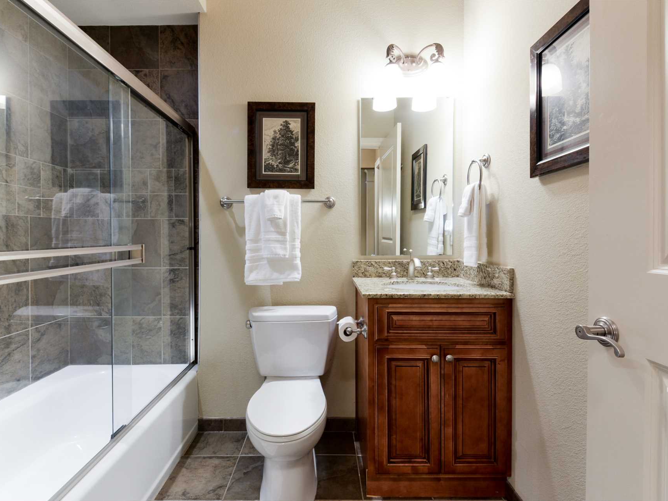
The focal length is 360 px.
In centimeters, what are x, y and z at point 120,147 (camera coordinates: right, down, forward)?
(-85, -41, 143)

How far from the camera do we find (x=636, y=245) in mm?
637

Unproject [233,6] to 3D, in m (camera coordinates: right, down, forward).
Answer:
(-0.55, -1.35, 1.98)

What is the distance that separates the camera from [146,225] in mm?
1686

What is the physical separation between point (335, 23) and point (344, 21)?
5 cm

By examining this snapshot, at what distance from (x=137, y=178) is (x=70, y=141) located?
15.7 inches

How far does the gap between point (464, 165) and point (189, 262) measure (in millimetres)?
1663

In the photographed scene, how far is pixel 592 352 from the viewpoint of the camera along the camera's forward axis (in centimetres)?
75

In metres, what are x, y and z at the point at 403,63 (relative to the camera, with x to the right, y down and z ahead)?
(0.39, -1.03, 1.98)

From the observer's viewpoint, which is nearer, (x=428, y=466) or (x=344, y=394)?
(x=428, y=466)

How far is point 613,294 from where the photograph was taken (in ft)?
2.26

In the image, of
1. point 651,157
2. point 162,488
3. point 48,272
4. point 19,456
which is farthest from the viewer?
point 162,488

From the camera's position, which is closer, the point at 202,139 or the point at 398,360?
the point at 398,360

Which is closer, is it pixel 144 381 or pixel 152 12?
pixel 144 381

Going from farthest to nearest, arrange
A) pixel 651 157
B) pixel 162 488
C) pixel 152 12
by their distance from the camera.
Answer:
1. pixel 152 12
2. pixel 162 488
3. pixel 651 157

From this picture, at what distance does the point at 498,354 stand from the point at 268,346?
1067 mm

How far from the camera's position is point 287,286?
2.05 meters

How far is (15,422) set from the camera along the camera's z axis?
1335 mm

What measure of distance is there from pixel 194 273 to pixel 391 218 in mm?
1202

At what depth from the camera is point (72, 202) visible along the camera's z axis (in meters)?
1.19

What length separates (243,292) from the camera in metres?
2.03

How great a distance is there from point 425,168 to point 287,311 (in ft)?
3.62

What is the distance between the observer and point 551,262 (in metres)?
1.25
